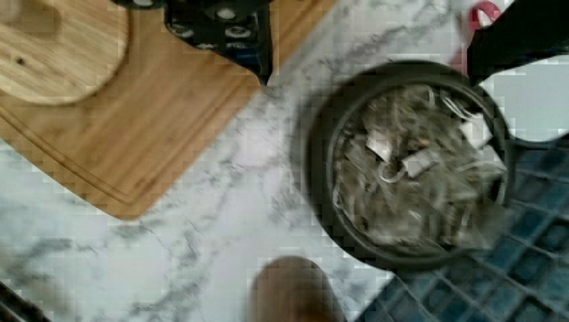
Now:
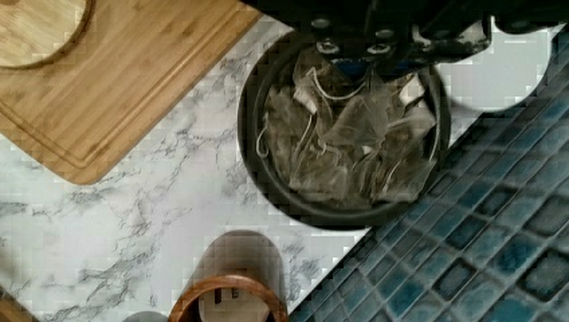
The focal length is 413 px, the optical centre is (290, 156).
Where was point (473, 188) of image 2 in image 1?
[523, 216]
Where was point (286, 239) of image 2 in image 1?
[332, 263]
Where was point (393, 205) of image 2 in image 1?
[464, 247]
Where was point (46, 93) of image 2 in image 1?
[88, 129]
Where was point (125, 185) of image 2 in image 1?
[171, 217]
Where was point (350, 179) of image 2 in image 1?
[423, 223]
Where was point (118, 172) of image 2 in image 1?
[163, 204]
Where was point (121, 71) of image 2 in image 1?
[165, 104]
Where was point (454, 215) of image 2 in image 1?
[509, 245]
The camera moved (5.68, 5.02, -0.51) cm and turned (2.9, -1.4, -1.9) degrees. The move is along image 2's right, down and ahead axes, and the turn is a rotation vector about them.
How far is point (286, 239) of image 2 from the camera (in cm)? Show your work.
In image 1: (332, 263)
Lens distortion: small
Corrected for the turn = (332, 263) rotated by (-2.9, 1.4, 1.9) degrees = (339, 287)
Shift in x = 339 − 286 = 53 px
Pixels from centre = 339 − 290 = 49 px
Depth = (focal length × move right − pixels from centre × move ahead) ÷ shift = (413 × 5.68 − 49 × (-0.51)) ÷ 53 = (2345.84 − (-24.99)) ÷ 53 = 2370.83 ÷ 53 = 44.7 cm
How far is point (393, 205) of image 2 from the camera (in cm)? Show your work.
In image 1: (464, 247)
Lens distortion: small
Corrected for the turn = (464, 247) rotated by (-2.9, 1.4, 1.9) degrees = (475, 276)
Shift in x = 475 − 393 = 82 px
Pixels from centre = 475 − 290 = 185 px
Depth = (focal length × move right − pixels from centre × move ahead) ÷ shift = (413 × 5.68 − 185 × (-0.51)) ÷ 82 = (2345.84 − (-94.35)) ÷ 82 = 2440.19 ÷ 82 = 29.8 cm
